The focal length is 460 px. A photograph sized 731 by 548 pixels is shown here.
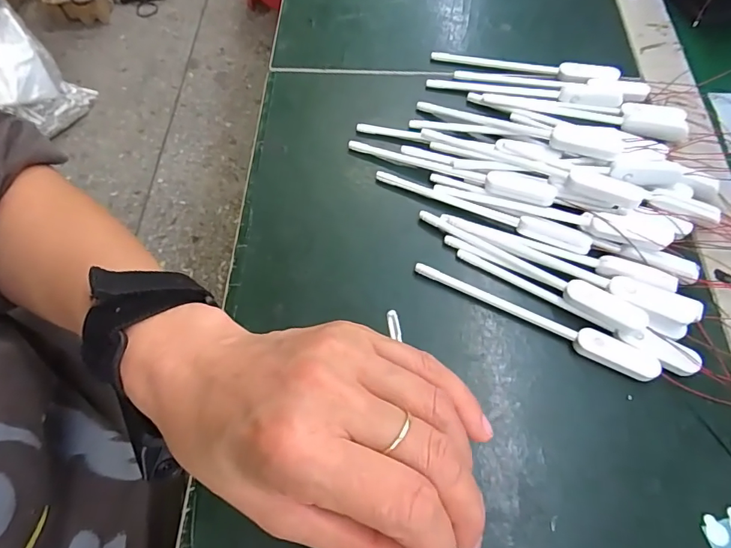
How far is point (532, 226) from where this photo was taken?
11.59 inches

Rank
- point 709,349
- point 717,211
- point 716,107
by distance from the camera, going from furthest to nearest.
1. point 716,107
2. point 717,211
3. point 709,349

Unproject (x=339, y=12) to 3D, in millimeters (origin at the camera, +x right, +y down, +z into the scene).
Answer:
(-22, -227, 397)

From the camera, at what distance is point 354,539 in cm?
16.4

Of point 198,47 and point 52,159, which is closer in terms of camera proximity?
point 52,159

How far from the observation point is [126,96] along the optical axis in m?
1.34

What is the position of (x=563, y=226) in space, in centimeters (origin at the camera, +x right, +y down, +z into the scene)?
(12.7, -3.0, 29.3)

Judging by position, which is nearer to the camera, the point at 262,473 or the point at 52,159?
the point at 262,473

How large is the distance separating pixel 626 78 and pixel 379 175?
21.2 cm

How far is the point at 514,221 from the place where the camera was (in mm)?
298

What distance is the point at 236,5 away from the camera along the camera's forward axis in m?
1.49

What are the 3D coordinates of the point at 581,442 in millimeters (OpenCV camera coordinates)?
(116, 90, 244)

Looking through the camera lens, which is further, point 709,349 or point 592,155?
point 592,155

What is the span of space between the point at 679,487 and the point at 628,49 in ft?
1.08

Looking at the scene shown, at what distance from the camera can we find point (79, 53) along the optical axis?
141.5cm

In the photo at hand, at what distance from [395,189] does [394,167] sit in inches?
0.69

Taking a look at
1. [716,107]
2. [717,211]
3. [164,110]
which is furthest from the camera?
[164,110]

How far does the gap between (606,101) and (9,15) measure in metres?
1.43

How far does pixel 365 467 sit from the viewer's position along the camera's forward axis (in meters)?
0.14

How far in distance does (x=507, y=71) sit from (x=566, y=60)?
0.149ft

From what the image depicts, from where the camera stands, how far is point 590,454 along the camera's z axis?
0.24 metres

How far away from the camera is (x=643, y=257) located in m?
0.28

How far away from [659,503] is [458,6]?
0.40 meters
